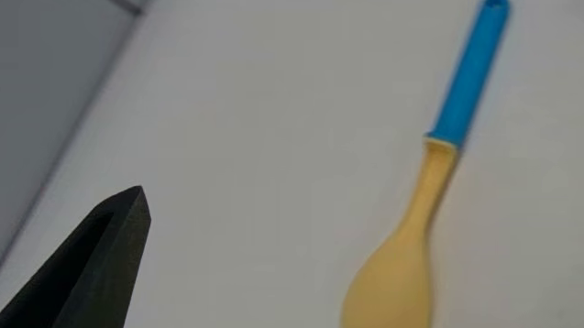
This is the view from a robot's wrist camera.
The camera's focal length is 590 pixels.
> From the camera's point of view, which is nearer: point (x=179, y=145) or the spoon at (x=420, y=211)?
It's the spoon at (x=420, y=211).
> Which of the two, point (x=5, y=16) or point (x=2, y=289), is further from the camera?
Point (x=2, y=289) lies farther out.
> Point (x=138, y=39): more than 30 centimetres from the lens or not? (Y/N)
Y
